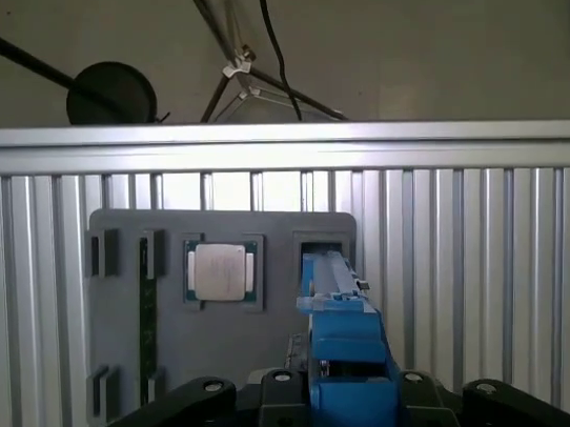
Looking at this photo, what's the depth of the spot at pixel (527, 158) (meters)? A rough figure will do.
around 0.33 meters

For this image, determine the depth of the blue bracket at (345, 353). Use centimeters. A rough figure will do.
around 12 centimeters

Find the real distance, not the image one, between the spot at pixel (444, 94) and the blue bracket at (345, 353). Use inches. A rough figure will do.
around 45 inches

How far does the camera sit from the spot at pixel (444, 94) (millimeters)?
around 1128 millimeters

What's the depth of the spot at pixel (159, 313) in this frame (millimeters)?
around 322 millimeters

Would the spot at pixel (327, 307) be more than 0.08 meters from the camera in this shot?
yes

